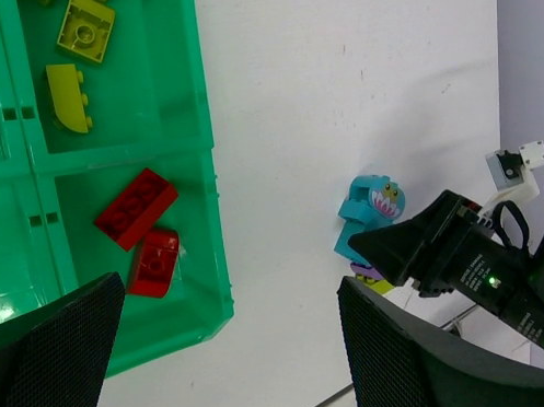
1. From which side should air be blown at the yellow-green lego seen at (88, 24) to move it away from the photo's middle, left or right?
right
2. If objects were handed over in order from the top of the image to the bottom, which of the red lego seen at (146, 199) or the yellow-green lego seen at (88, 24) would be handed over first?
the yellow-green lego
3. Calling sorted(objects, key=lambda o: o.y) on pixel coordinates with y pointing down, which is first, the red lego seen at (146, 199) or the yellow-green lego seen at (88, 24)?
the yellow-green lego
